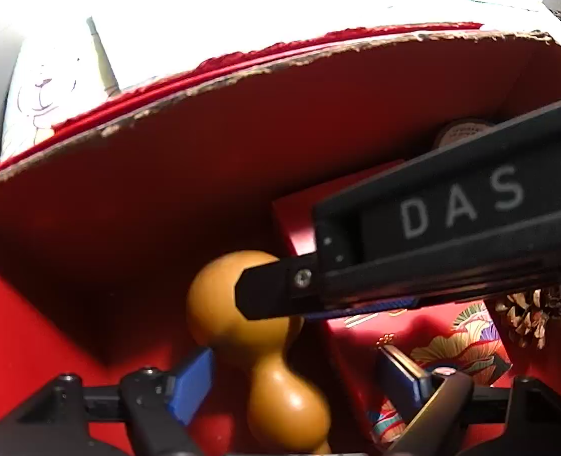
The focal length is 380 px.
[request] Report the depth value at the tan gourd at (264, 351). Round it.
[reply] 15 centimeters
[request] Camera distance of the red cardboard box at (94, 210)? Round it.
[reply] 14 centimeters
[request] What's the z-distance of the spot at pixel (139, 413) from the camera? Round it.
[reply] 7 centimeters
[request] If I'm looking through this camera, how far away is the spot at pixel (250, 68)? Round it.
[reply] 11 centimeters
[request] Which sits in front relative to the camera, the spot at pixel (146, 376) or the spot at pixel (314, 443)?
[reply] The spot at pixel (146, 376)
